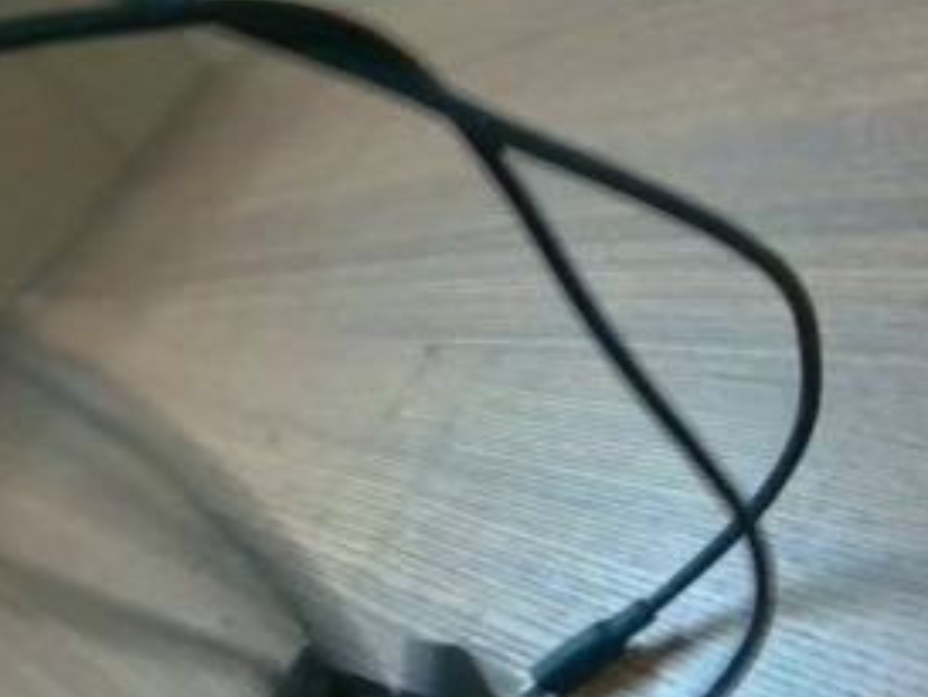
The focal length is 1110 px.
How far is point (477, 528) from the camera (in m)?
0.34
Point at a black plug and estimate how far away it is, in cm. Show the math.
Pixel: (593, 647)
Edges: (529, 696), (650, 609)
Size in pixels = sqrt((650 - 529)^2 + (696 - 609)^2) = 149 px
True size: about 4.0 cm
Distance = focal length * true size / size in pixels = 1110 * 4.0 / 149 = 29.8 cm
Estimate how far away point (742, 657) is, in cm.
25.0
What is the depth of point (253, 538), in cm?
42.7
